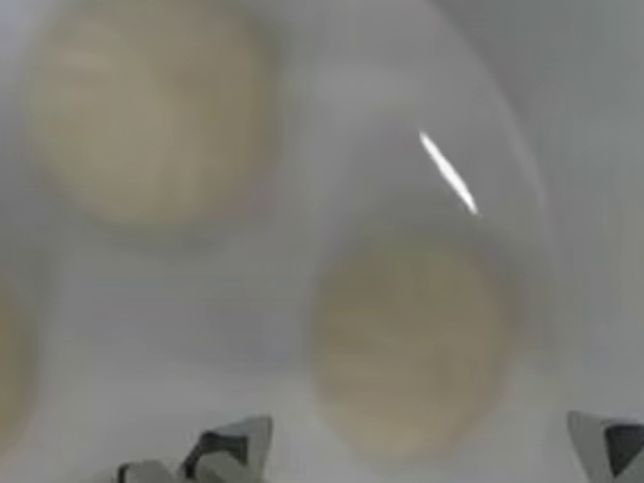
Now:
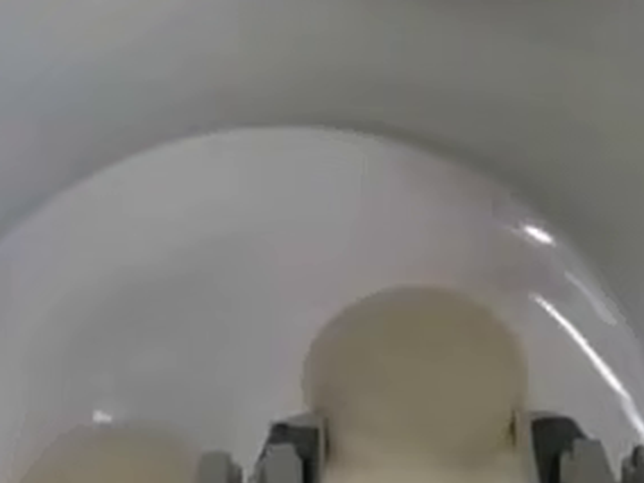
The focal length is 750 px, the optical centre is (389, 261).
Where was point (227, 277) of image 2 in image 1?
[5, 48]
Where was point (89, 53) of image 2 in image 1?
out of view
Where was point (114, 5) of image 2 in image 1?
out of view
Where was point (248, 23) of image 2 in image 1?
out of view
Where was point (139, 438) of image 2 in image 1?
out of view
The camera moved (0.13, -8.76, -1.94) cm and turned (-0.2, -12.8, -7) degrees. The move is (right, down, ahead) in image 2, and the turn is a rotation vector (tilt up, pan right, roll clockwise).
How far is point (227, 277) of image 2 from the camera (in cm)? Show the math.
Same point in image 1: (5, 48)
Lens distortion: small
Without the rotation = (5, 48) rotated by (0.2, 12.8, 7) degrees = (223, 30)
Parallax in y = 30 - 277 = -247 px
Pixels from centre = 30 - 261 = -231 px
Depth = (focal length · move down - pixels from centre · move ahead) / parallax = (750 · (-8.76) - (-231) · (-1.94)) / (-247) = (-6570 - 448.14) / (-247) = -7018.14 / (-247) = 28.4 cm
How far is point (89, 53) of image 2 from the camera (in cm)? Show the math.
Same point in image 1: out of view, so can't triangulate
Depth ≈ 27.5 cm
